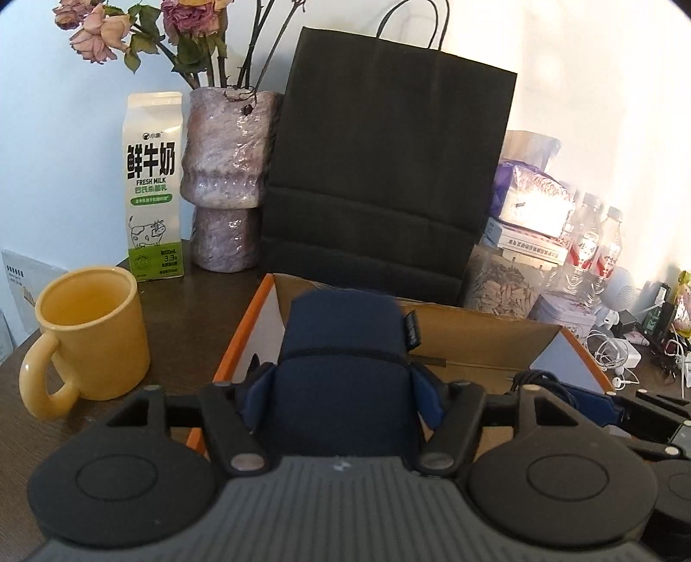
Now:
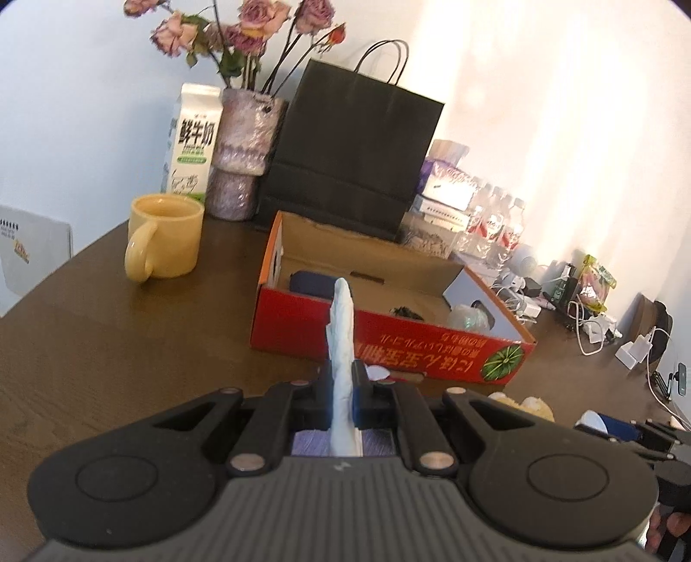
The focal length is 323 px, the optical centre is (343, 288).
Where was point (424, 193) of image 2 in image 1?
[502, 217]
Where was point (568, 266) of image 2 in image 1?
[663, 288]
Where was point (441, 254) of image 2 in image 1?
[524, 302]
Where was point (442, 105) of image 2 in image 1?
[514, 75]
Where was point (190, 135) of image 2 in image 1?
[141, 165]
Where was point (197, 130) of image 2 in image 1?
[150, 156]
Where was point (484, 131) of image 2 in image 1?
[565, 116]
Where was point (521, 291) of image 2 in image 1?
[614, 329]
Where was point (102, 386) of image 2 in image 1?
out of view
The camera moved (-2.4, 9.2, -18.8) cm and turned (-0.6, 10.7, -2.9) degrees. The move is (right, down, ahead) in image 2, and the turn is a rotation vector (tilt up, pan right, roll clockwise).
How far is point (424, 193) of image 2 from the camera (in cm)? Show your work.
Same point in image 1: (502, 217)
Lens distortion: too large to triangulate
Estimated depth ~ 53.9 cm
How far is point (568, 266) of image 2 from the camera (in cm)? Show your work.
Same point in image 1: (663, 288)
Lens distortion: too large to triangulate
Estimated depth ~ 75.5 cm
